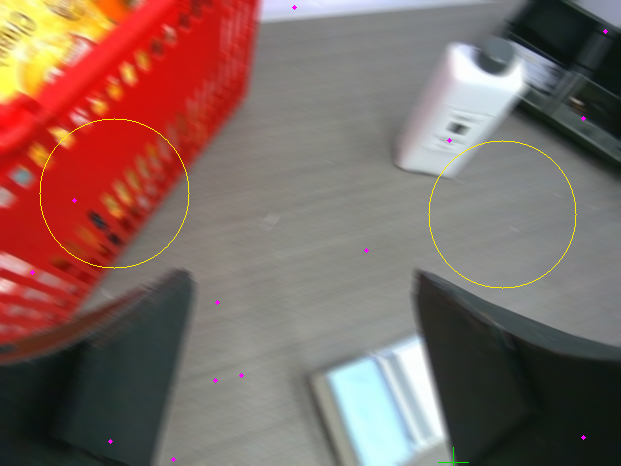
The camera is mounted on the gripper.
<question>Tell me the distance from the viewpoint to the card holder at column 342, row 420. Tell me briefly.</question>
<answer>The camera is 0.334 meters from the card holder at column 342, row 420.</answer>
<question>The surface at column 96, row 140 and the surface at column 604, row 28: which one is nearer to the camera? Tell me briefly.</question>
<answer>That would be the surface at column 96, row 140.</answer>
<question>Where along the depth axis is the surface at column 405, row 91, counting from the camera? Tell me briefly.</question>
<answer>Approximately 0.553 meters.</answer>
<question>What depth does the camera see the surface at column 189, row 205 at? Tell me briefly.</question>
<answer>0.435 meters, roughly.</answer>
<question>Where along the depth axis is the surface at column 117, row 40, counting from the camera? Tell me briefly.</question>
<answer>That's 0.224 meters.</answer>
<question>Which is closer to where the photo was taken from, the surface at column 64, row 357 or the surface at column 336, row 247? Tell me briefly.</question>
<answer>The surface at column 64, row 357 is nearer.</answer>
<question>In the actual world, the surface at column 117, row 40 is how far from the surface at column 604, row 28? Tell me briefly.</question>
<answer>Close to 0.659 meters.</answer>
